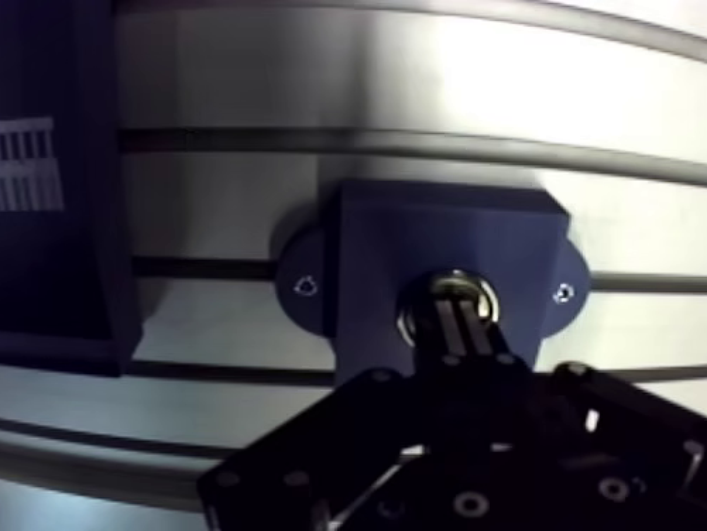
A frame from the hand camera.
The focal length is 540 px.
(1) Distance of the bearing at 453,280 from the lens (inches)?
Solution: 6.7
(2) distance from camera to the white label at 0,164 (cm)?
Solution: 17.0
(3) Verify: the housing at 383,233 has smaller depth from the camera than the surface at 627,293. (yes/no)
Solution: yes
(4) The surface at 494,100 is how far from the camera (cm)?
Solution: 17.2
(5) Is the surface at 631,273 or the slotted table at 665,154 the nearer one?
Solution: slotted table at 665,154
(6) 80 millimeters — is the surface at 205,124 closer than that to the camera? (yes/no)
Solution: no
